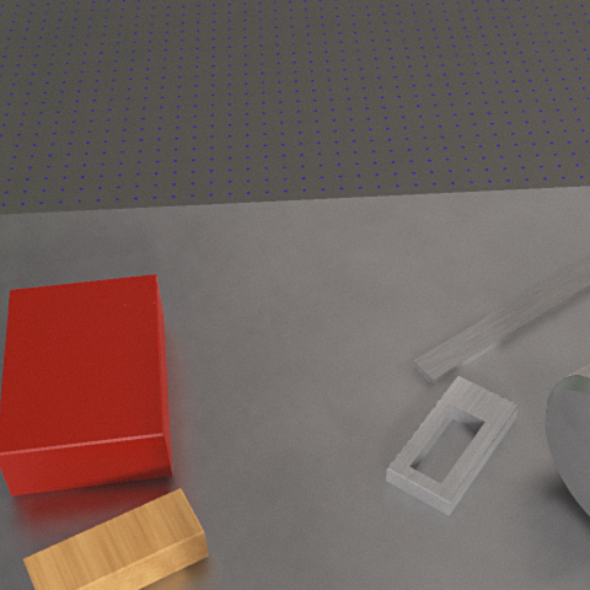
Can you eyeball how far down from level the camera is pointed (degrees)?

46

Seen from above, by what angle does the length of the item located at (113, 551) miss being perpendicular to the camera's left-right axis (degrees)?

64

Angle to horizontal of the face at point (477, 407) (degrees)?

0

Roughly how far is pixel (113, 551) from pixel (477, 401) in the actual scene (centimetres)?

17.0

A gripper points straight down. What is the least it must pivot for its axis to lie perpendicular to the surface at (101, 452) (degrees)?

90

